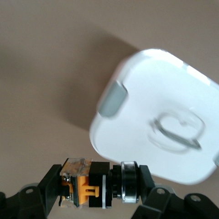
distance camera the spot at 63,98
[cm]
roughly 46.0 cm
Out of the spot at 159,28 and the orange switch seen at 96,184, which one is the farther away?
the spot at 159,28
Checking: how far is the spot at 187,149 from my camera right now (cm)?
roughly 39.4 cm
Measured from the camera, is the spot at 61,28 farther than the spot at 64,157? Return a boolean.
false
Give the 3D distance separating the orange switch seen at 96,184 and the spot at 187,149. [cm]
roughly 31.9 cm
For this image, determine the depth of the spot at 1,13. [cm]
roughly 37.0 cm
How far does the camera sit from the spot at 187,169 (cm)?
roughly 41.7 cm
